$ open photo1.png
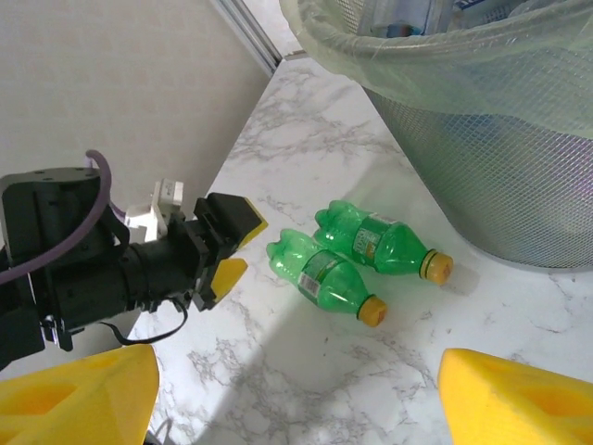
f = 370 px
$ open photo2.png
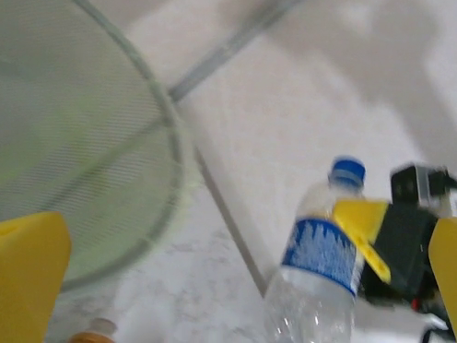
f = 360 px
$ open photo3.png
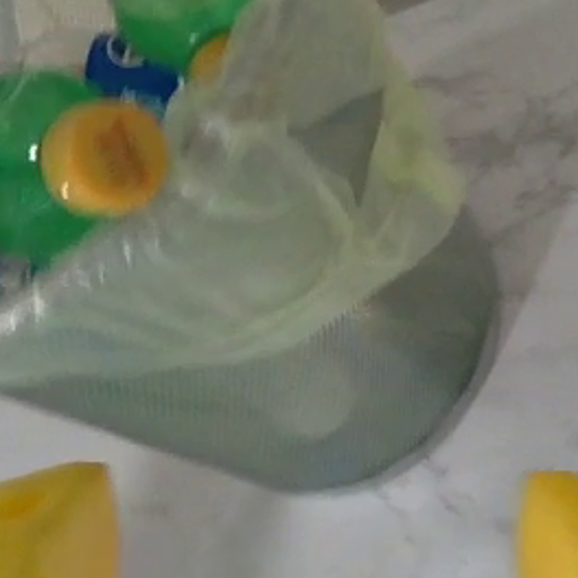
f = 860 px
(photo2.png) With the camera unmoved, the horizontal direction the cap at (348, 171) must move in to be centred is left.
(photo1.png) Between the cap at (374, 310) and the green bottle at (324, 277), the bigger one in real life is the green bottle.
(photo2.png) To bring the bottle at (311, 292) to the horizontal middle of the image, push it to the left.
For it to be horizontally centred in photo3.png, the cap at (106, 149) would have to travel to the right.
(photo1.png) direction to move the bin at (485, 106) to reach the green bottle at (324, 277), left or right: left
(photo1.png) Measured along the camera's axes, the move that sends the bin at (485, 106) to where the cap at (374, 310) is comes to 0.00 m left, 0.14 m down and 0.22 m forward.
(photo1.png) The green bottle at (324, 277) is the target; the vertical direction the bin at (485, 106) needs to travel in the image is down.
